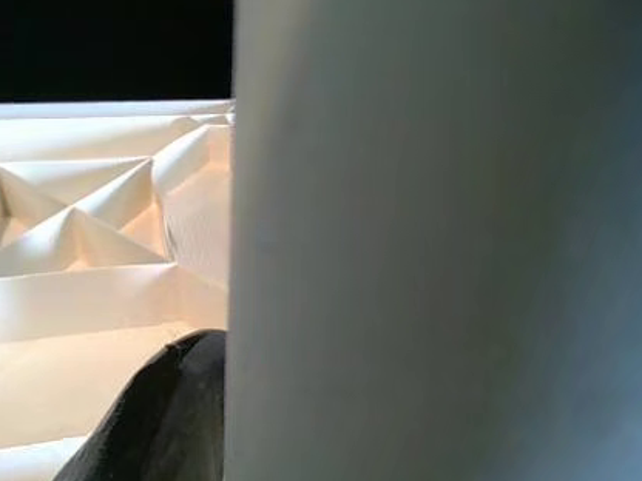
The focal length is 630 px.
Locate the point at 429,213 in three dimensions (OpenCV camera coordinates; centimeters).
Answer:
(0.9, -0.2, 5.0)

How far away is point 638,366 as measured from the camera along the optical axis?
0.166 ft

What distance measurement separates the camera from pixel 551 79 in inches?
1.79

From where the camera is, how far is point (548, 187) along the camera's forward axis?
1.85 inches

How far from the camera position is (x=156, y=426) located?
66mm

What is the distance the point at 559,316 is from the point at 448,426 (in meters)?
0.01

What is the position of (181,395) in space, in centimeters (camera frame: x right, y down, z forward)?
(-1.6, 1.8, 7.0)

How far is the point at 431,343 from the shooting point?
52mm

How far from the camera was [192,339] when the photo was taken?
0.08 meters

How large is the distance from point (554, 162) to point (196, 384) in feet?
0.15

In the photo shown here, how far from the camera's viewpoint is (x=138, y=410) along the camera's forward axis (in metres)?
0.07

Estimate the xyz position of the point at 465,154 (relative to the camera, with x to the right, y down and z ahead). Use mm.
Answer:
(11, -6, 48)

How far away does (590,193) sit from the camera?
0.154 ft

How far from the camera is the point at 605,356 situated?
0.05 metres

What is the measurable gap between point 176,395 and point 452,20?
0.05 meters
